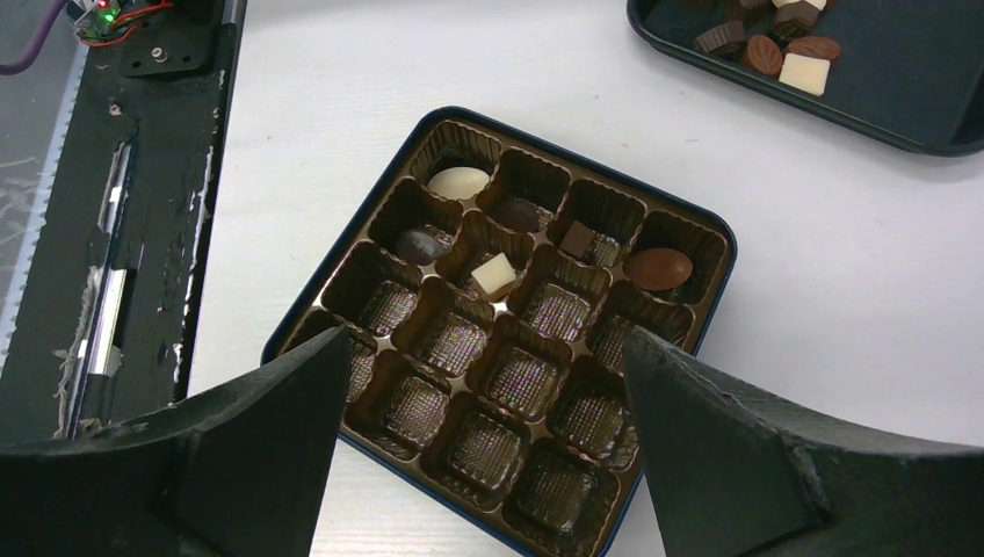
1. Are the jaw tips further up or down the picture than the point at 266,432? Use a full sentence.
The jaw tips are further up in the picture.
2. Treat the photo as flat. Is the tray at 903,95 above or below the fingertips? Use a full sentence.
In the photo, the tray at 903,95 is above the fingertips.
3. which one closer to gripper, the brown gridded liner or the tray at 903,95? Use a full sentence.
Comparing the brown gridded liner with the tray at 903,95, the fingertips are nearer to the brown gridded liner.
